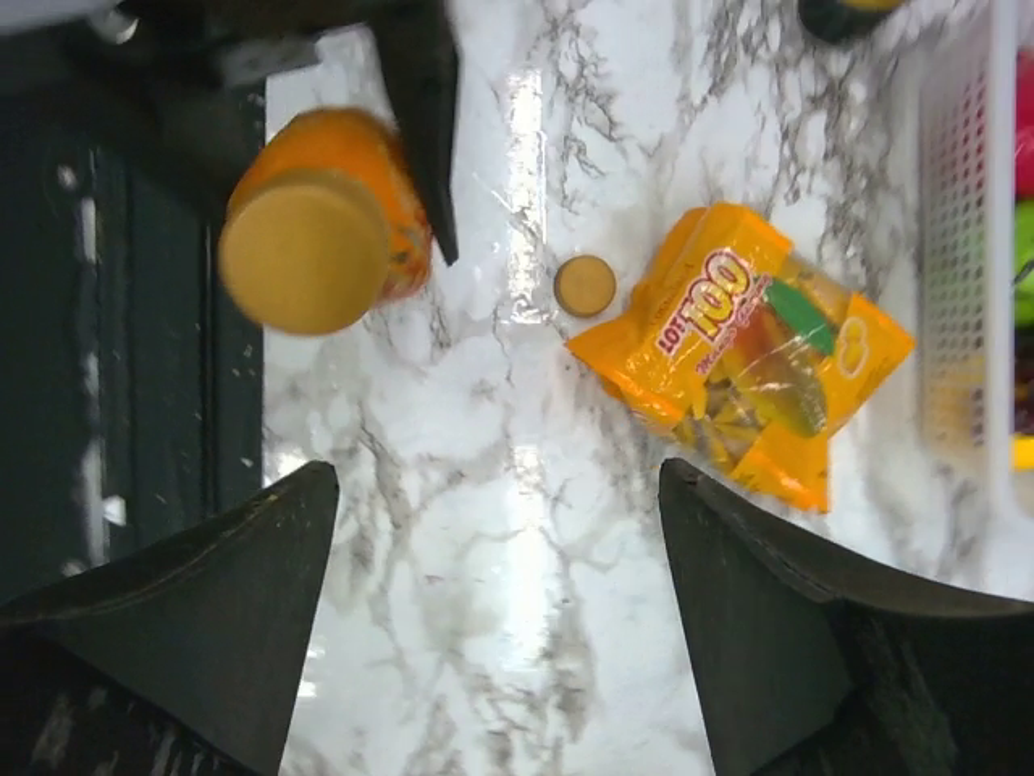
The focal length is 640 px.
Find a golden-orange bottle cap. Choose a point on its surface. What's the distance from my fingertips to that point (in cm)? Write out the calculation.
Where the fingertips would meet: pixel (495, 475), depth ~ 14.9 cm
Golden-orange bottle cap: pixel (307, 241), depth ~ 15.2 cm
Forward = object depth - fingertip depth = 15.2 - 14.9 = 0.3 cm
Right of the fingertips ~ -4.5 cm
Down from the fingertips ~ -5.6 cm
Distance = sqrt(forward**2 + right**2 + down**2) = sqrt(0.3**2 + (-4.5)**2 + (-5.6)**2) = 7.2 cm
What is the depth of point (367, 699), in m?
0.420
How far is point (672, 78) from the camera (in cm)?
42.5
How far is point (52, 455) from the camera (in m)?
0.386
